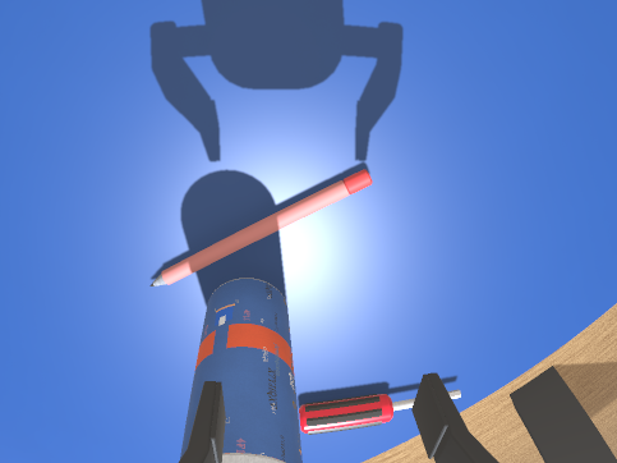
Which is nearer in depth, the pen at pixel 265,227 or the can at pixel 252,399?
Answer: the can
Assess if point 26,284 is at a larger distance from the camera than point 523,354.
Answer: no
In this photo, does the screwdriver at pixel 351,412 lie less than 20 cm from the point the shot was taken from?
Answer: no
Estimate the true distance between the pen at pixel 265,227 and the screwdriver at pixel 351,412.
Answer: 16.5 cm
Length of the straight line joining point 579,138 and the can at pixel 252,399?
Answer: 26.3 cm
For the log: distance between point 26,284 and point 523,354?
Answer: 40.9 cm
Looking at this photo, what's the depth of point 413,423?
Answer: 32.6 cm
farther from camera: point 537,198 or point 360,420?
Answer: point 360,420
